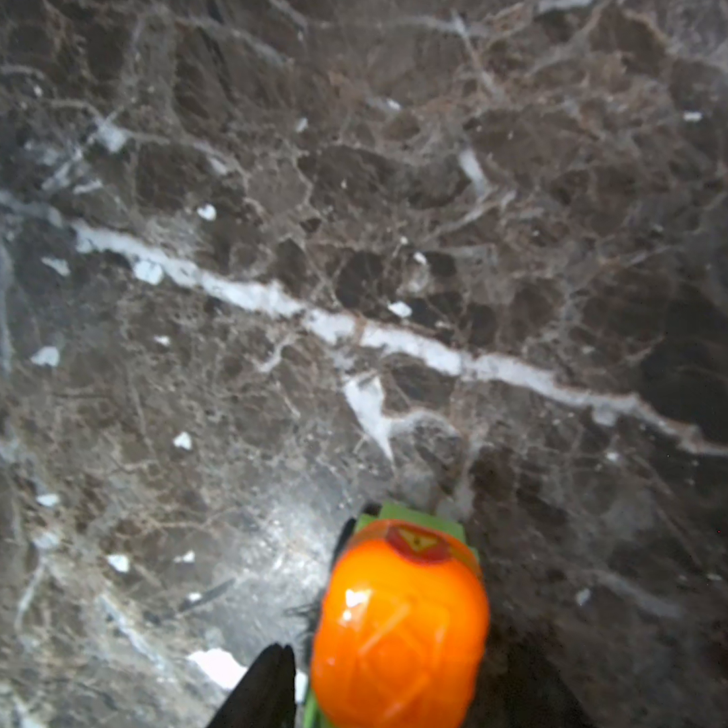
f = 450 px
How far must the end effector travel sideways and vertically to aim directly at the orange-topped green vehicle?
0.1 cm right and 3.0 cm up should do it.
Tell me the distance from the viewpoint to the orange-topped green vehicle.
The camera is 6.5 cm from the orange-topped green vehicle.
